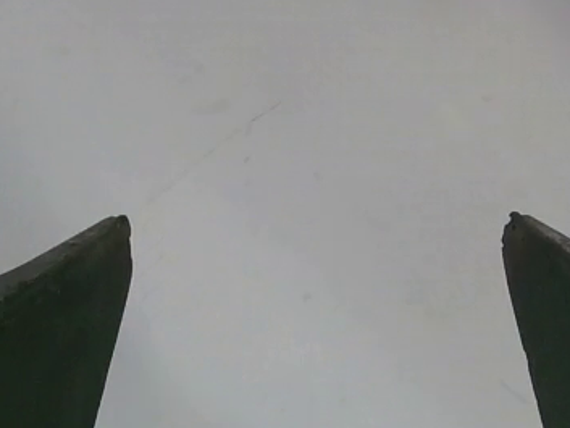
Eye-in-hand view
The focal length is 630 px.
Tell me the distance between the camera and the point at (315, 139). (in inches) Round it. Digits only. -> 16
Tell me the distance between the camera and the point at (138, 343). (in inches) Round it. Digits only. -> 16
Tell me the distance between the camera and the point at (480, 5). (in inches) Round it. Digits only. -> 16
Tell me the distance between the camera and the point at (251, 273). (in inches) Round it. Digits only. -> 16
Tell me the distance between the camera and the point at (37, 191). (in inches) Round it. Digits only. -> 16
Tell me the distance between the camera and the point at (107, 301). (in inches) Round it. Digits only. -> 5
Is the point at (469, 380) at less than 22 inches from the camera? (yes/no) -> Yes.
